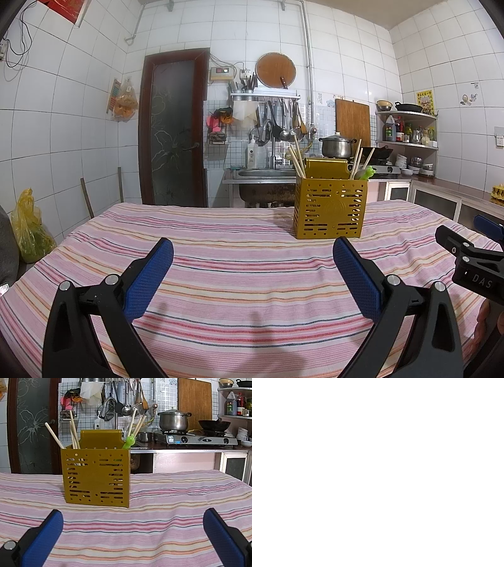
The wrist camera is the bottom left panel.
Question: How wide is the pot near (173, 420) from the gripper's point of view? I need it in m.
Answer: 0.237 metres

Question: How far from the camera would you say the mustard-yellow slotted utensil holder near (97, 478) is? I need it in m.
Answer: 0.360 metres

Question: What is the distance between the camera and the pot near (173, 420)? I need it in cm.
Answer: 131.0 centimetres

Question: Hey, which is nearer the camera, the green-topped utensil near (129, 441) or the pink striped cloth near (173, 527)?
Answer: The pink striped cloth

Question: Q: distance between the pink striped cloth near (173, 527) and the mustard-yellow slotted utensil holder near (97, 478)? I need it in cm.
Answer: 18.7 centimetres

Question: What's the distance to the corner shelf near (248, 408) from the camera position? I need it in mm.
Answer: 1582 millimetres

